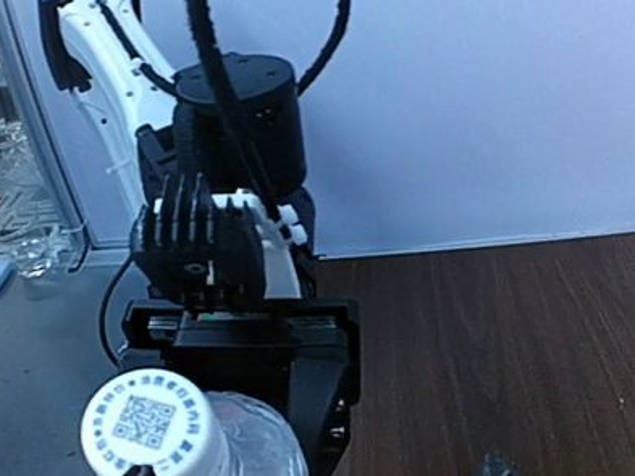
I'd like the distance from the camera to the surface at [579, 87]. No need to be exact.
Estimated at 25 in.
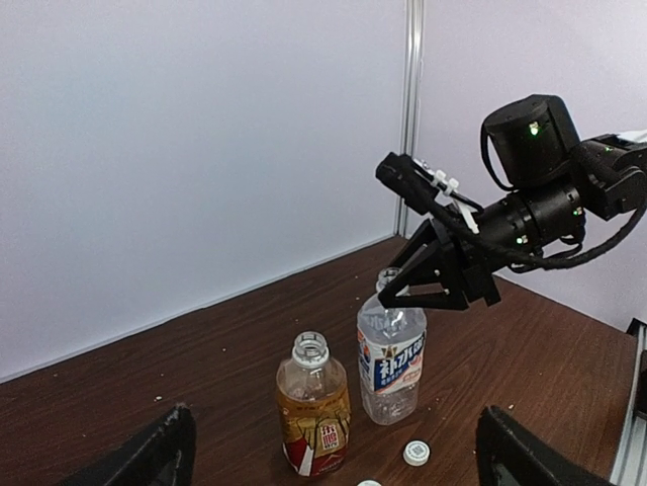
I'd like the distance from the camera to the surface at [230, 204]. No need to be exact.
Estimated at 25 in.
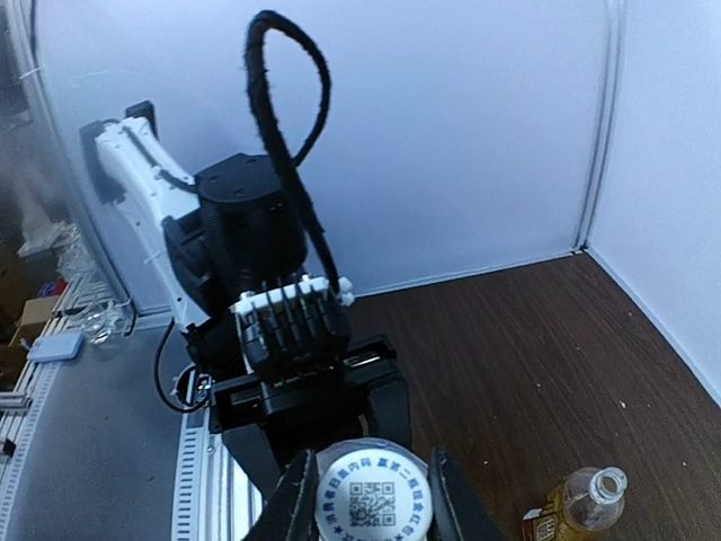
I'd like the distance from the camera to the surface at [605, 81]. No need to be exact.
Estimated at 23 in.
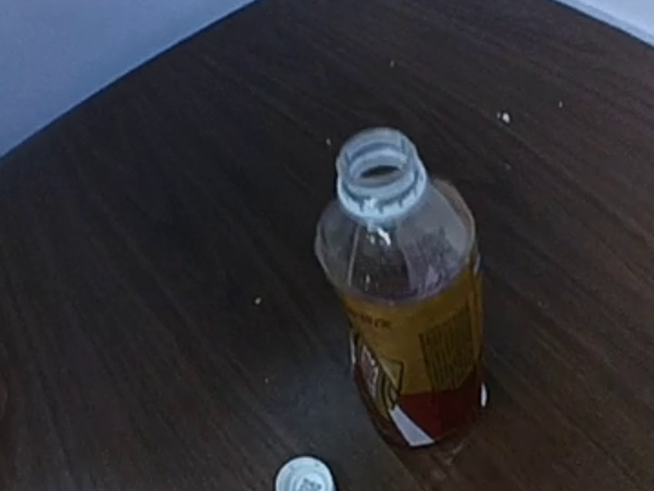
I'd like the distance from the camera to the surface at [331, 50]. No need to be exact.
Estimated at 22 in.
